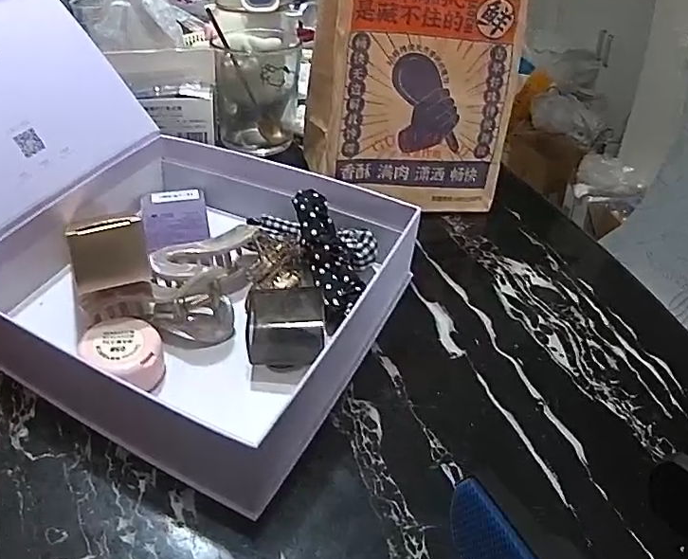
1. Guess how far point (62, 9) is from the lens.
0.404 meters
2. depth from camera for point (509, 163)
2.091 meters
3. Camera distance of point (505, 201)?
0.538 meters
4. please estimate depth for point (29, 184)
0.346 meters
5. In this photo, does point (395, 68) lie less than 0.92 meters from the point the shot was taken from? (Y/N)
Y
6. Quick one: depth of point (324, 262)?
0.368 meters
